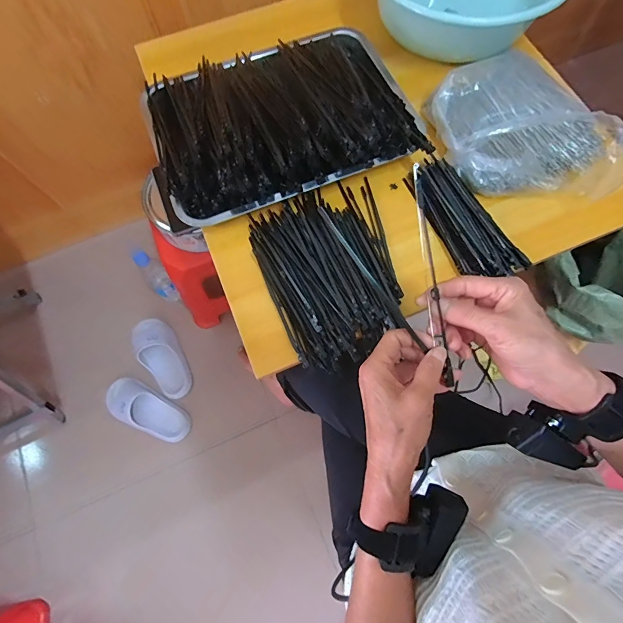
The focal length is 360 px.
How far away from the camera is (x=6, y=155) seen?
761mm

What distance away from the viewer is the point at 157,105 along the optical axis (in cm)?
49.0

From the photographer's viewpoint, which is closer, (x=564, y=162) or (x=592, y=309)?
(x=564, y=162)

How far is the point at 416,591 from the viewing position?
0.988 feet

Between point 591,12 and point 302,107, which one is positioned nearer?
point 302,107

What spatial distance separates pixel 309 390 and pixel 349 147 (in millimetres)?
304

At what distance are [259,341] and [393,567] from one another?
0.850 ft

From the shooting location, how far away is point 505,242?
44.4 centimetres

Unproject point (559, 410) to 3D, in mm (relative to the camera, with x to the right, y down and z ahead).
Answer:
(206, 83, 298)

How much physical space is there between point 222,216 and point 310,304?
165 mm

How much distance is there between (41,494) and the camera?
0.891m

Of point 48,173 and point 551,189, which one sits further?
point 48,173

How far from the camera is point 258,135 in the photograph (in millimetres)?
440

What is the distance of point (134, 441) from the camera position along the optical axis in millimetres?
1036

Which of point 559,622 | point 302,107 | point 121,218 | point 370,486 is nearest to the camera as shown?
point 559,622

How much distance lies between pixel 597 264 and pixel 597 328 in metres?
0.270

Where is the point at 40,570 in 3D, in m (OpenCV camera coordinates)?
(-0.621, 0.594, 0.820)

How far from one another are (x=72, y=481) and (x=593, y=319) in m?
1.236

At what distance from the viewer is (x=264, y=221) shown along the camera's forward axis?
1.525 feet

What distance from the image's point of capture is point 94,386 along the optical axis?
1068mm

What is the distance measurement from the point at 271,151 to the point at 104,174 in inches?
27.58

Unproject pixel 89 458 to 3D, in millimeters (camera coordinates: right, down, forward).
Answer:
(-608, 400, 979)

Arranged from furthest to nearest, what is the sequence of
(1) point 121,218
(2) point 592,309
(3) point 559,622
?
(1) point 121,218, (2) point 592,309, (3) point 559,622
